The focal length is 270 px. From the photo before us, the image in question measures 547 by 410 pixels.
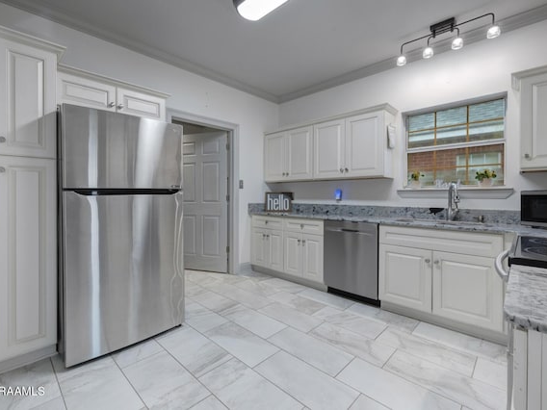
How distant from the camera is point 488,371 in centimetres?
175

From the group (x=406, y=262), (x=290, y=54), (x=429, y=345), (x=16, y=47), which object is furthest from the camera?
(x=290, y=54)

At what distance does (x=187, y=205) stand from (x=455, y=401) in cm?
355

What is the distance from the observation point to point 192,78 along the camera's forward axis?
10.8 ft

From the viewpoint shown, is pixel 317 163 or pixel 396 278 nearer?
pixel 396 278

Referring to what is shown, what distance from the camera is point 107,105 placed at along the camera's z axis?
215cm

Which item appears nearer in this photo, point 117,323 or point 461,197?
point 117,323

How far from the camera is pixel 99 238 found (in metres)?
1.80

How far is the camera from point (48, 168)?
1751 millimetres

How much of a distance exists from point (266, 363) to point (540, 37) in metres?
3.47

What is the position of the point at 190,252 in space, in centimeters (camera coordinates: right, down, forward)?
(-125, 71, 401)

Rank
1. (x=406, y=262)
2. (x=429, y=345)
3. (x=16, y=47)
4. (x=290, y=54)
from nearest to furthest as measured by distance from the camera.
(x=16, y=47)
(x=429, y=345)
(x=406, y=262)
(x=290, y=54)

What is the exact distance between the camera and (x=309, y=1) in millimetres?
2216

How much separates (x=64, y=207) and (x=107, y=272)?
0.51 m

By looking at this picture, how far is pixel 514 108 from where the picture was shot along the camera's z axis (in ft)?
8.26

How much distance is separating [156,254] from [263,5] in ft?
6.65

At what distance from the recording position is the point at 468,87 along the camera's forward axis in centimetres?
274

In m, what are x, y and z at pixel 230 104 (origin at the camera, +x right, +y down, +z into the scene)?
(-0.60, -1.39, 3.72)

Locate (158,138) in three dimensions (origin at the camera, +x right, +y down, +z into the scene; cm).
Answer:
(-89, -52, 208)

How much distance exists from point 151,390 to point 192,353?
384mm

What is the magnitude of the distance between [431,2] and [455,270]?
7.21 ft

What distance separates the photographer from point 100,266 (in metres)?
1.80

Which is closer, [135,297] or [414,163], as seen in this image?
[135,297]
